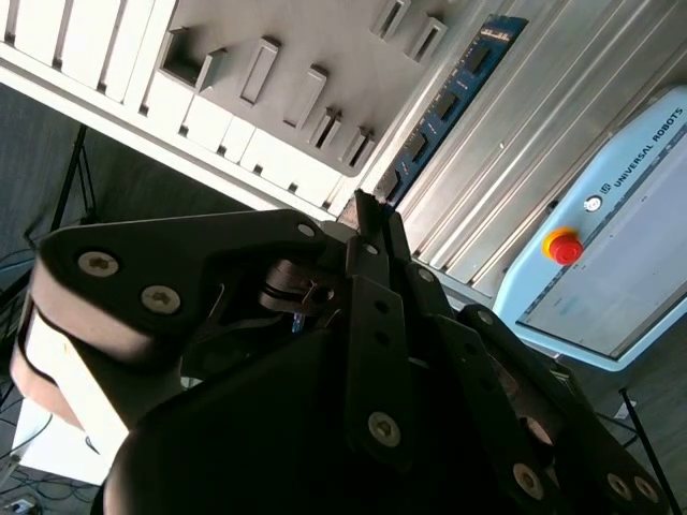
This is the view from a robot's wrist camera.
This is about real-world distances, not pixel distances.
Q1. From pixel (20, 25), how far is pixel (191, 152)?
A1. 17.0 cm

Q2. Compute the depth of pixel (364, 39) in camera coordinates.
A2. 36.4 cm

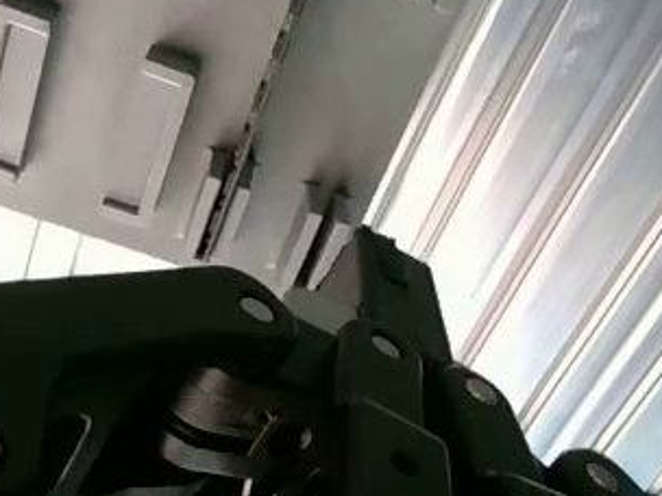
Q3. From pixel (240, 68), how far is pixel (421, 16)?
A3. 6.2 cm

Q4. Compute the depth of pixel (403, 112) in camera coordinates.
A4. 30.6 cm

